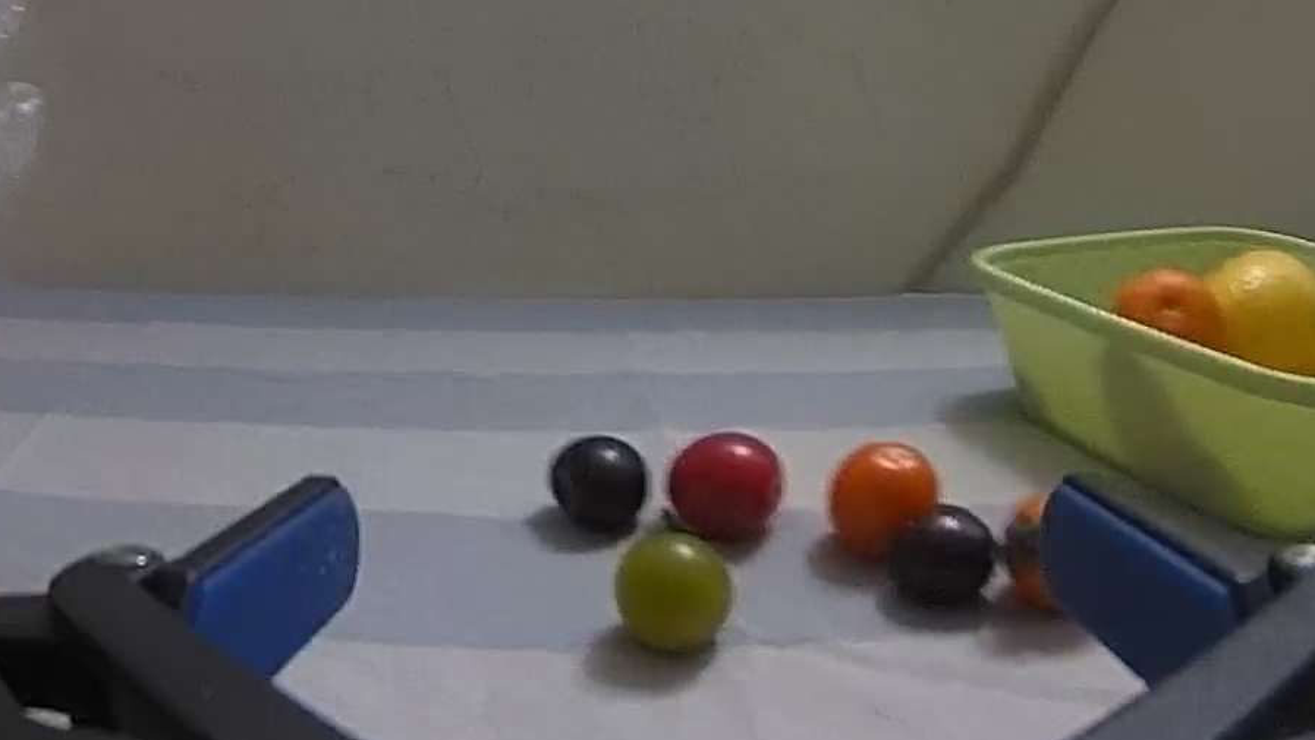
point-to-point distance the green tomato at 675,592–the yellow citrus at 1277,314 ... 20.9cm
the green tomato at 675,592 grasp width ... 2.5cm
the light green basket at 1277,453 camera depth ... 25.9cm
